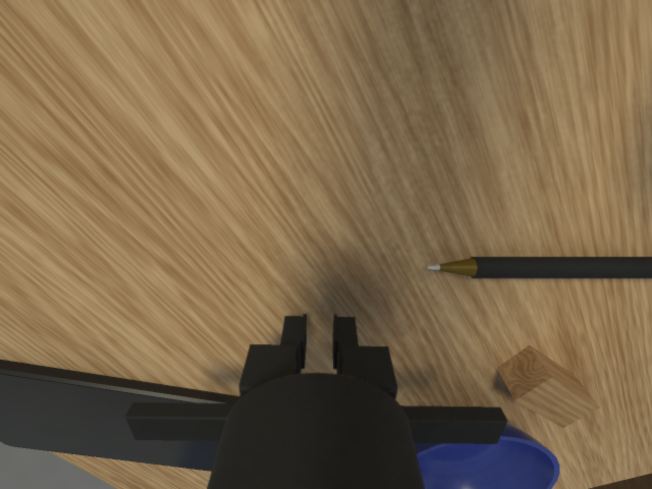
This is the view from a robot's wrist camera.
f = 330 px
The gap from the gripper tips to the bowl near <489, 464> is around 7 inches.
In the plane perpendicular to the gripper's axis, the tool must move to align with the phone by 5 inches to the left and 3 inches down.
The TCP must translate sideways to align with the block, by 4 inches to the right.
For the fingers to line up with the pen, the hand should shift 4 inches to the right.
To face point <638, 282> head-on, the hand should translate 6 inches to the right and 1 inch up.
